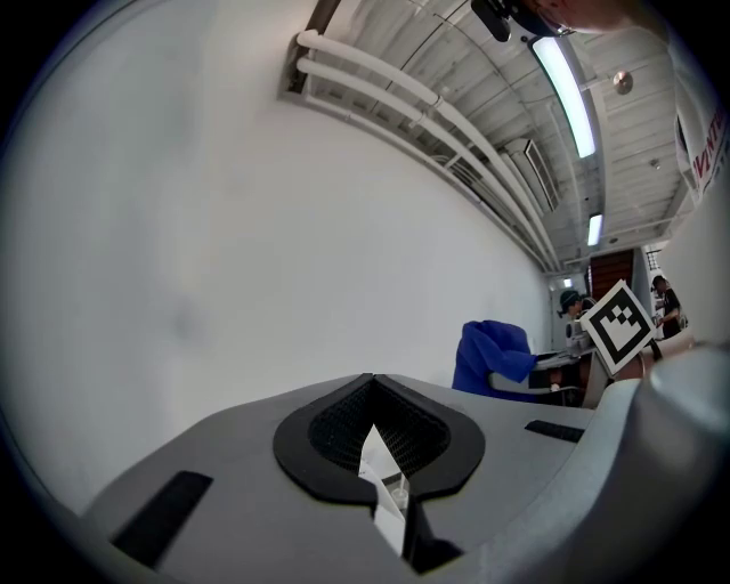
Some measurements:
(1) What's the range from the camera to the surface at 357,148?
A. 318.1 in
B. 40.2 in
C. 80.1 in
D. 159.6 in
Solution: B
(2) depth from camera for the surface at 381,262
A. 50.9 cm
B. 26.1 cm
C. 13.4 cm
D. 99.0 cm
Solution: D
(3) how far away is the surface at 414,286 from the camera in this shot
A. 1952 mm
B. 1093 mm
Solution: B
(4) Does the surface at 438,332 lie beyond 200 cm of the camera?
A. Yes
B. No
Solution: B
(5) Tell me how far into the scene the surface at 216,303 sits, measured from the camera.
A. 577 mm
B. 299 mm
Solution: A
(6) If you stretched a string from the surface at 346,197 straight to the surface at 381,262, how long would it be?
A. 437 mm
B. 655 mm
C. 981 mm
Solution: A
